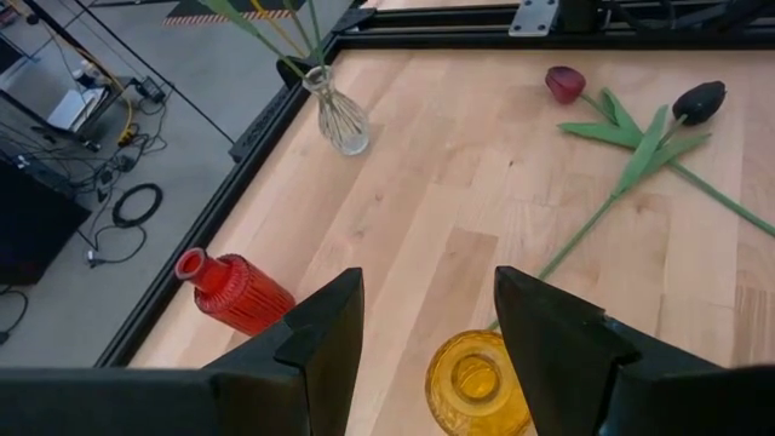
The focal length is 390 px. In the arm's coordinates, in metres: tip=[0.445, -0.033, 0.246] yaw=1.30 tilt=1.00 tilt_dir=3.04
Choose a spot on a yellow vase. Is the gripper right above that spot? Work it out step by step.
Yellow vase: pixel (476, 384)
Spot straight below the gripper: (474, 402)
Offset right in the picture: about 0.002 m
Offset up in the picture: about 0.010 m
Picture right, in the arm's axes = (cos(yaw), sin(yaw)) = (cos(1.30), sin(1.30)) = (0.267, 0.964)
Picture up, in the arm's axes = (-sin(yaw), cos(yaw)) = (-0.964, 0.267)
Move = offset right * picture right + offset up * picture up = 0.002 * (0.267, 0.964) + 0.010 * (-0.964, 0.267) = (-0.009, 0.005) m
New position = tip + move = (0.445, -0.033) + (-0.009, 0.005) = (0.436, -0.028) m
Length of the move = sqrt((-0.009)^2 + 0.005^2) = 0.010 m
Lined up (within 0.02 m)? 0.010 < 0.02, so yes
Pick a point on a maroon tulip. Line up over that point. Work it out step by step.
Maroon tulip: pixel (566, 84)
Spot straight below the gripper: (474, 402)
Offset right in the picture: about 0.137 m
Offset up in the picture: about 0.331 m
Picture right, in the arm's axes = (cos(yaw), sin(yaw)) = (cos(1.30), sin(1.30)) = (0.267, 0.964)
Picture up, in the arm's axes = (-sin(yaw), cos(yaw)) = (-0.964, 0.267)
Move = offset right * picture right + offset up * picture up = 0.137 * (0.267, 0.964) + 0.331 * (-0.964, 0.267) = (-0.283, 0.220) m
New position = tip + move = (0.445, -0.033) + (-0.283, 0.220) = (0.162, 0.187) m
Length of the move = sqrt((-0.283)^2 + 0.220^2) = 0.358 m
Lined up already (within 0.02 m)? 0.358 >= 0.02, so no
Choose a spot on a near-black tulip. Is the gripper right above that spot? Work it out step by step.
Near-black tulip: pixel (700, 99)
Spot straight below the gripper: (474, 402)
Offset right in the picture: about 0.239 m
Offset up in the picture: about 0.260 m
Picture right, in the arm's axes = (cos(yaw), sin(yaw)) = (cos(1.30), sin(1.30)) = (0.267, 0.964)
Picture up, in the arm's axes = (-sin(yaw), cos(yaw)) = (-0.964, 0.267)
Move = offset right * picture right + offset up * picture up = 0.239 * (0.267, 0.964) + 0.260 * (-0.964, 0.267) = (-0.187, 0.300) m
New position = tip + move = (0.445, -0.033) + (-0.187, 0.300) = (0.258, 0.267) m
Length of the move = sqrt((-0.187)^2 + 0.300^2) = 0.354 m
Lined up (within 0.02 m)? 0.354 >= 0.02, so no
